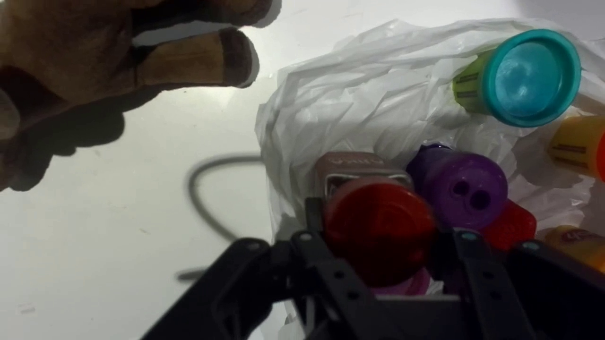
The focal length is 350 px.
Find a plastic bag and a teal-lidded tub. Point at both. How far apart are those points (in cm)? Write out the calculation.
Plastic bag: pixel (303, 127), depth ≈ 19.5 cm
Teal-lidded tub: pixel (531, 78), depth ≈ 18.9 cm
Gap across the image ≈ 12.7 cm
Depth gap = 19.5 − 18.9 = 0.6 cm
Total distance = √(gap across the image² + depth gap²) = √(12.7² + 0.6²) = 12.7 cm
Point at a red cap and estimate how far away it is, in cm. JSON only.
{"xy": [387, 245], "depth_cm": 13.7}
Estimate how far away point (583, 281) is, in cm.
10.0
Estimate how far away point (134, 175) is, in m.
0.239
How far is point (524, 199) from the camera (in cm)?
24.9
